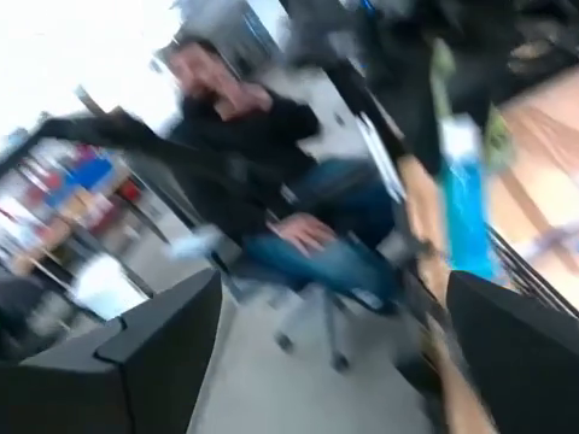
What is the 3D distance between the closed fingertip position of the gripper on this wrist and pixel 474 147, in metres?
0.15

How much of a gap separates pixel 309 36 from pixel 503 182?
402 mm

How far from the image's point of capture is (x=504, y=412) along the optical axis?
3.16 inches

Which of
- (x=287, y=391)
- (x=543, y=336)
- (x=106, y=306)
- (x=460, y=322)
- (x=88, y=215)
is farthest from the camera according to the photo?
(x=88, y=215)

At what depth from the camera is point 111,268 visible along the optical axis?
8.996 feet

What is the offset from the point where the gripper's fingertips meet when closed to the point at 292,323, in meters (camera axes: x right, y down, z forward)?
(0.002, 0.497, 1.788)

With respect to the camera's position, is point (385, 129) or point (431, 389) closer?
point (431, 389)

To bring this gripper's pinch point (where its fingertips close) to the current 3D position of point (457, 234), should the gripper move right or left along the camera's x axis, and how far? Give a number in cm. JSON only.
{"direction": "right", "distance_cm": 8.7}

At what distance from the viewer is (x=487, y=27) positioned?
8.38 inches

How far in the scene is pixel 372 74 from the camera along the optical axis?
0.23 metres

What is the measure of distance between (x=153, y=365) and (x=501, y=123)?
555mm

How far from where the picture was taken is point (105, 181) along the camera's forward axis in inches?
131.22

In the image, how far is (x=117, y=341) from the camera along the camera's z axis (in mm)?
66

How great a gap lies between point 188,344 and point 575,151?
0.53m

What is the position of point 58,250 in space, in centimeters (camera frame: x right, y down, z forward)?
(-187.2, 26.8, 319.9)

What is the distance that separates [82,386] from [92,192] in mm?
3607

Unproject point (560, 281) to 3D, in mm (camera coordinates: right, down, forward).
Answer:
(246, 58, 347)

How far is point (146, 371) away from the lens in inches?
2.60

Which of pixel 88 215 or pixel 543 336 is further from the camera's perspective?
pixel 88 215

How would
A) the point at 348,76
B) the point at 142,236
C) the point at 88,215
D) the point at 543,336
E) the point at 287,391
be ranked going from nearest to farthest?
the point at 543,336
the point at 348,76
the point at 287,391
the point at 88,215
the point at 142,236

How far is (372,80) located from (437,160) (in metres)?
0.06

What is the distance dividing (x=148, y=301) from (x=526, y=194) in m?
0.48

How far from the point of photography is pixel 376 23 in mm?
203

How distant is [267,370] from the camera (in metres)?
1.79

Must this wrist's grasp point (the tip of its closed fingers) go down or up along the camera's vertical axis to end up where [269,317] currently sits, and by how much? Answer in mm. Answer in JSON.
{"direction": "down", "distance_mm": 518}

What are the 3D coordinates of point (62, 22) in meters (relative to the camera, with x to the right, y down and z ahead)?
(-1.755, -1.505, 3.043)

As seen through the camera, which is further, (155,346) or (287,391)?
(287,391)
